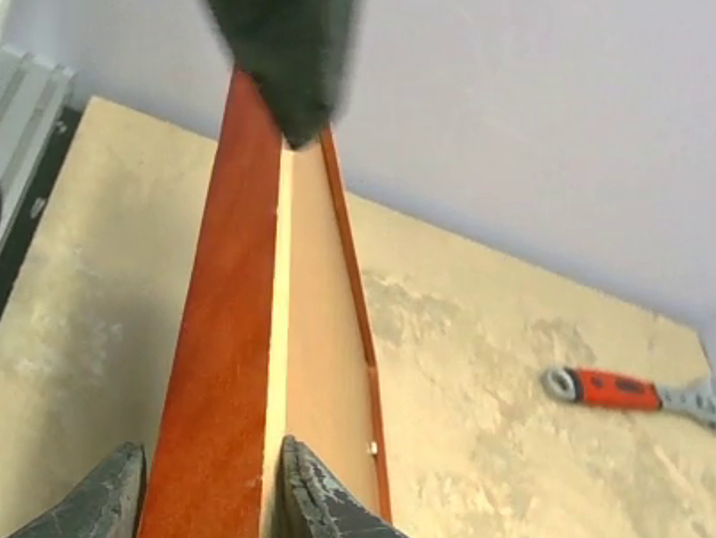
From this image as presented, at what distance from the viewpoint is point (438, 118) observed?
753mm

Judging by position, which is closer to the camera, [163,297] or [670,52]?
[163,297]

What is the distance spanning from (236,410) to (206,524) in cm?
2.5

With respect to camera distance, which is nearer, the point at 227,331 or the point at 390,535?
the point at 390,535

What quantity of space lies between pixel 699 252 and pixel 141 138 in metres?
0.582

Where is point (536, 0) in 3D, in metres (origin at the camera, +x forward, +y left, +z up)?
(0.680, -0.140, 0.217)

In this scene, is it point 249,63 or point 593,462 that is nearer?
point 249,63

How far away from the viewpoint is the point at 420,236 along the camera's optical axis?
0.798 metres

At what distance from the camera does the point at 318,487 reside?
0.114 metres

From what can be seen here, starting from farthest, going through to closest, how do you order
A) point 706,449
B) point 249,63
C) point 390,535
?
1. point 706,449
2. point 249,63
3. point 390,535

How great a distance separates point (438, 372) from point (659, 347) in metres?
0.313

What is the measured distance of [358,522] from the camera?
0.099m

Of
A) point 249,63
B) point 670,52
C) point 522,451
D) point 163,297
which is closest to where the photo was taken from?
point 249,63

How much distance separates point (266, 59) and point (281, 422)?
6.4 centimetres

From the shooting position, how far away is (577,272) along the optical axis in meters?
0.886

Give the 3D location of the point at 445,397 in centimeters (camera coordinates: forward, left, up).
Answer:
(66.0, -7.0, -10.8)

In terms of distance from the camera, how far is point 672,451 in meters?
0.761

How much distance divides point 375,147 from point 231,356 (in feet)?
2.102

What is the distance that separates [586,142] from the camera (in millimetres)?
776

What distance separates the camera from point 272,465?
0.410ft

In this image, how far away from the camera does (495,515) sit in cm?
59.8

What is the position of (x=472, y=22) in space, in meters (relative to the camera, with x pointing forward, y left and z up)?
(0.690, -0.091, 0.205)

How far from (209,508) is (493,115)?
0.676 meters
